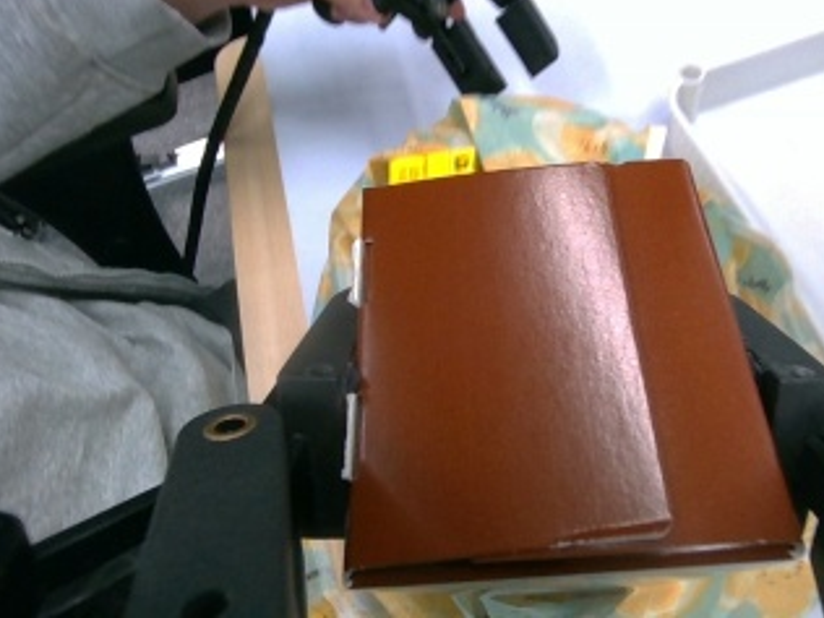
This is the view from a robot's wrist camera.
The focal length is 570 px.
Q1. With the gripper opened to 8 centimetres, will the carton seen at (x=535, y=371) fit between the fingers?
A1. Yes

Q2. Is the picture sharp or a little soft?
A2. A little soft and grainy

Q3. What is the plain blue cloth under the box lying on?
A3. The cloth under the box isn't plain blue; it has a multicoloured pattern with yellow, orange and green, and it lies on a pale surface.

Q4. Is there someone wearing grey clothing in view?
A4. Yes, part of a person in grey clothing can be seen on the left.

